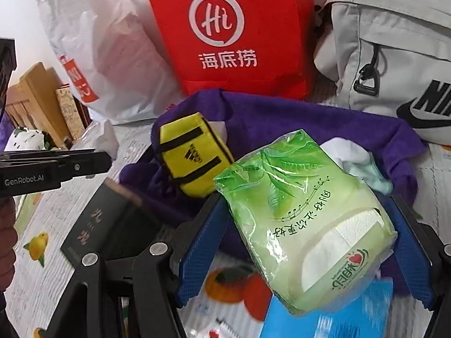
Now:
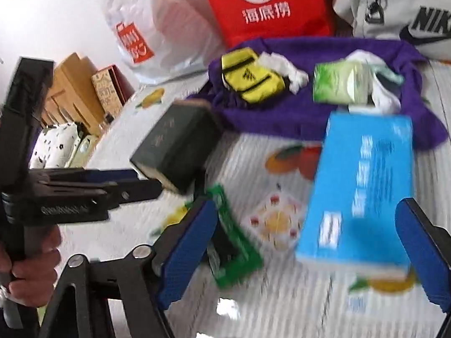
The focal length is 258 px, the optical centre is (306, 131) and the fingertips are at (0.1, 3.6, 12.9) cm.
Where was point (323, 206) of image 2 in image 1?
out of view
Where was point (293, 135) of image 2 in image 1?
[240, 255]
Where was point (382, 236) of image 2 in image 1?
out of view
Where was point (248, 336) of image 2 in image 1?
out of view
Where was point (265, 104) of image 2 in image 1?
[208, 202]
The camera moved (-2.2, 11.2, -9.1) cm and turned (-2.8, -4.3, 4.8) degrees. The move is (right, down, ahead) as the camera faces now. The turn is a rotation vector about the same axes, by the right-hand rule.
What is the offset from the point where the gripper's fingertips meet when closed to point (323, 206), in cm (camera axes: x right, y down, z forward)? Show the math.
Same point in image 1: out of view, so can't triangulate
Depth by eye ~ 20.2 cm
Right of the camera ~ 1.4 cm
Down from the camera ~ 6.1 cm
From the fingertips = (right, down, depth) - fingertips = (1.4, 6.1, 20.2) - (0.1, 3.6, 12.9) = (1.3, 2.5, 7.3) cm
If I closed now, would that point be between the fingertips? no
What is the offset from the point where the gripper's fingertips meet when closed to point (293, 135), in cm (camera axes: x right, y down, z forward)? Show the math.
Same point in image 1: (240, 255)
Lens distortion: too large to triangulate
Depth by eye ~ 33.0 cm
Right of the camera = (x - centre x) * depth / focal length = (293 - 306) * 33.0 / 258 = -1.7 cm
Down from the camera = (y - centre y) * depth / focal length = (135 - 131) * 33.0 / 258 = 0.5 cm
From the fingertips = (right, down, depth) - fingertips = (-1.7, 0.5, 33.0) - (0.1, 3.6, 12.9) = (-1.8, -3.1, 20.1) cm
If I closed now, would that point be between the fingertips? no
